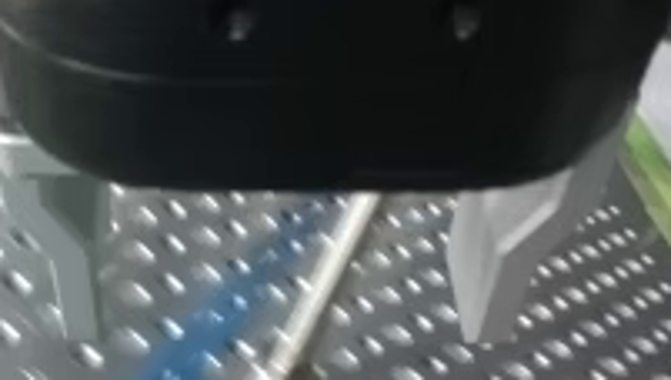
dist the spot at pixel <151, 345> to the plain post @ <322, 285>: 4.6 centimeters
foreground pick, the plain post @ <322, 285> vs the spot at pixel <582, 258>: the plain post @ <322, 285>
the spot at pixel <669, 335> rearward offset from the spot at pixel <151, 345>: 13.3 centimeters
distance camera to the spot at pixel <248, 231>: 31.4 centimeters
the spot at pixel <208, 335> z-depth: 25.9 centimeters
foreground pick, the spot at pixel <392, 225> vs the spot at pixel <242, 345>: the spot at pixel <242, 345>
distance the spot at pixel <208, 335> to the spot at pixel <242, 345>: 0.9 centimeters
